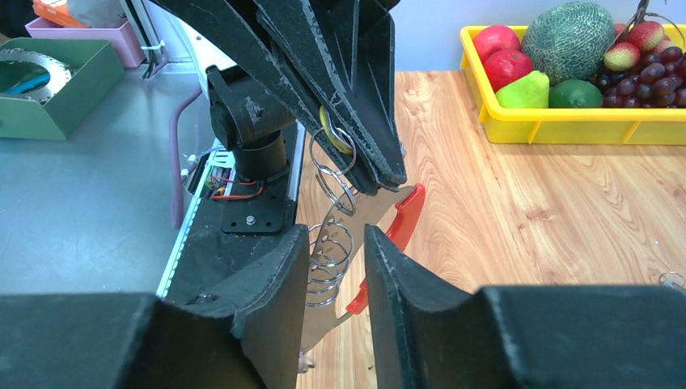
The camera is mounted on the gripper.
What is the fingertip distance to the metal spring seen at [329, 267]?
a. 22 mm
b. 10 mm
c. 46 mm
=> a. 22 mm
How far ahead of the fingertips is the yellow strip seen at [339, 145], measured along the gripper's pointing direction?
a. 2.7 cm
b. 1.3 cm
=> b. 1.3 cm
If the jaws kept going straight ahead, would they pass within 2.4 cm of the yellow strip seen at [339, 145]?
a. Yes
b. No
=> b. No
